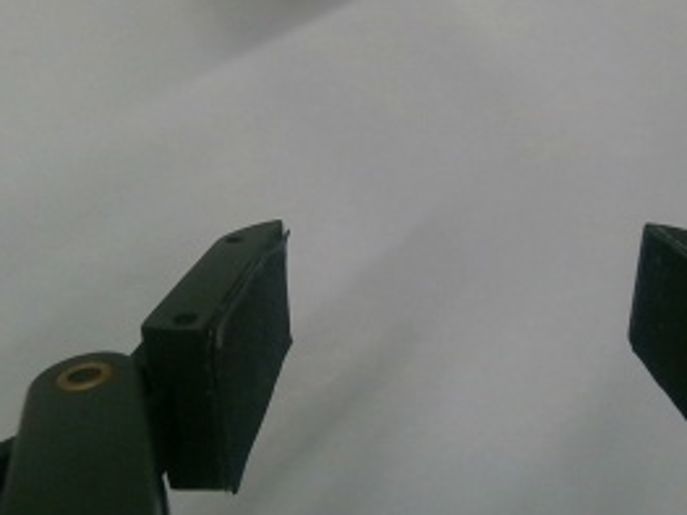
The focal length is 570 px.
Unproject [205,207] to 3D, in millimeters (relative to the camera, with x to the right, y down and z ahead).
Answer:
(-41, -15, 176)

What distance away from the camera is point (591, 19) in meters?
0.242

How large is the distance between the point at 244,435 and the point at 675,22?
27.4 cm

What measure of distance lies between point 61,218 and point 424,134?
0.383ft

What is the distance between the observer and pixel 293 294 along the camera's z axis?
6.54 inches

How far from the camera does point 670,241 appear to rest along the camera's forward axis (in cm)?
9.1

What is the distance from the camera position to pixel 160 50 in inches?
7.98

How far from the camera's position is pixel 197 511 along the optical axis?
13.7cm

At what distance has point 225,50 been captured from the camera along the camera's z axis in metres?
0.206

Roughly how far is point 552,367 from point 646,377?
0.102 feet

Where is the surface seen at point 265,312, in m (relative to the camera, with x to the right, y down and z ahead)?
(-0.012, 0.009, 0.094)

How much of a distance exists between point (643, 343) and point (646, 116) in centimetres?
15.1

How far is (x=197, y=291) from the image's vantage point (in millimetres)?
83

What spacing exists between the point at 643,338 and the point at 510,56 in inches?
6.12

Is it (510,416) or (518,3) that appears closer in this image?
(510,416)

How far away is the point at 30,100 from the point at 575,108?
19.1 cm

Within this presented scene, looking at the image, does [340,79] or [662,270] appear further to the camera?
[340,79]

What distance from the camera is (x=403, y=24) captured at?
22.4 cm

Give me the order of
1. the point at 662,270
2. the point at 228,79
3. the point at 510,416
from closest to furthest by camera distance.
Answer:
1. the point at 662,270
2. the point at 510,416
3. the point at 228,79

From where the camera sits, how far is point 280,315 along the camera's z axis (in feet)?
0.348

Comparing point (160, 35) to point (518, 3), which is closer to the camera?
point (160, 35)

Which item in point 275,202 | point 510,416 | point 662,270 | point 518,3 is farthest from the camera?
point 518,3

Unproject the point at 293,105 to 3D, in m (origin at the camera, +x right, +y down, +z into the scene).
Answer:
(-0.016, -0.052, 0.198)
